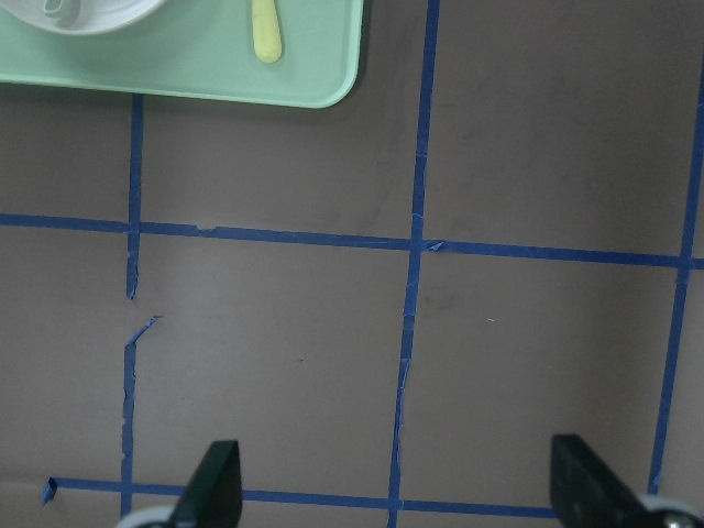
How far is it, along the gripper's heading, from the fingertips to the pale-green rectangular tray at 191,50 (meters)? 0.282
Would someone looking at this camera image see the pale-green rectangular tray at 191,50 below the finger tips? no
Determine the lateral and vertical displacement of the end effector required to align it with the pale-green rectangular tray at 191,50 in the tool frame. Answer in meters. left 0.148 and up 0.207
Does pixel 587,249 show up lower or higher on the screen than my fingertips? higher
